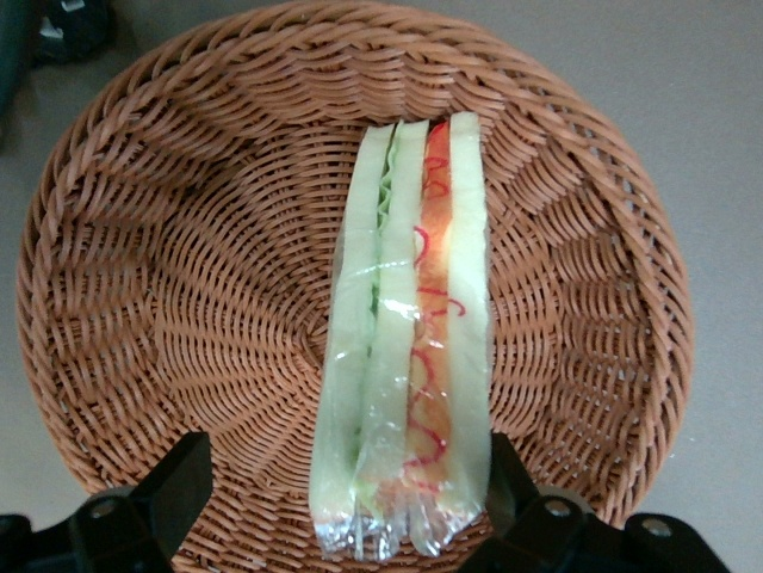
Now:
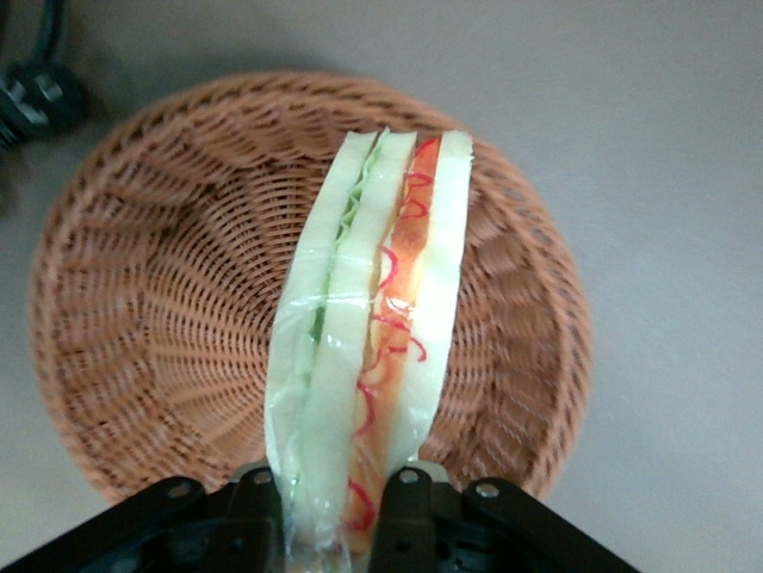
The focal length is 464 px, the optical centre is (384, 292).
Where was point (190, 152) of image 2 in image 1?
[233, 94]
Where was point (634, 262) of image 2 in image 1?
[732, 285]
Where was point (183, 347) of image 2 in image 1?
[194, 327]
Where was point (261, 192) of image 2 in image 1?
[308, 155]
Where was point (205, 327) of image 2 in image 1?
[223, 307]
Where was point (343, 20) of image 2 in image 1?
out of view
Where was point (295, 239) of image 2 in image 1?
[342, 215]
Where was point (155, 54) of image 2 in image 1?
out of view
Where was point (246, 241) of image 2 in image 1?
[283, 211]
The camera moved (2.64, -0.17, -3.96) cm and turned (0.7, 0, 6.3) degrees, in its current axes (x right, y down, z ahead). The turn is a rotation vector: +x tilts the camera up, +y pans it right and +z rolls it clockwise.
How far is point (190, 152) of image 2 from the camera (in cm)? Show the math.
Match in image 1: (233, 94)
Lens distortion: small
Corrected for the turn = (233, 94) rotated by (-0.7, 0, -6.3) degrees = (213, 118)
Shift in y = 118 - 152 = -34 px
Pixels from centre = 118 - 292 = -174 px
Depth = (focal length × move down - pixels from centre × move ahead) / shift = (464 × (-0.17) - (-174) × (-3.96)) / (-34) = (-78.88 - 689.04) / (-34) = -767.92 / (-34) = 22.6 cm
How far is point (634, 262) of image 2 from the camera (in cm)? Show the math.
Match in image 1: (732, 285)
Lens distortion: small
Corrected for the turn = (732, 285) rotated by (-0.7, 0, -6.3) degrees = (729, 253)
Shift in x = 729 - 634 = 95 px
Pixels from centre = 729 - 384 = 345 px
Depth = (focal length × move right - pixels from centre × move ahead) / shift = (464 × 2.64 - 345 × (-3.96)) / 95 = (1224.96 - (-1366.2)) / 95 = 2591.16 / 95 = 27.3 cm
